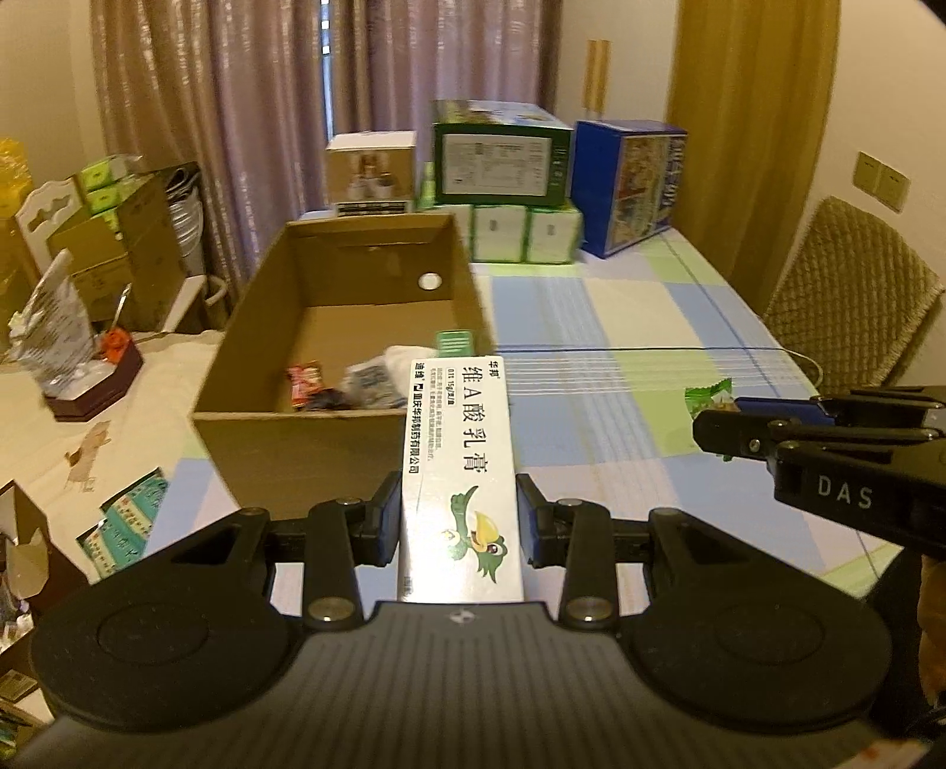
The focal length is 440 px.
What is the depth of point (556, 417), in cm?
45.2
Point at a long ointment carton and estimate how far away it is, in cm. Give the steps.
Position in the image: (458, 473)
Opposite edges: (402, 482), (515, 478)
Span in the image = √((515 - 402)² + (482 - 478)²) = 113 px
Real span ≈ 3.7 cm
Depth = focal length · real span / span in the image = 440 · 3.7 / 113 = 14.4 cm
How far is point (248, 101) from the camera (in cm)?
126.7
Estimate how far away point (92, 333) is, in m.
0.856
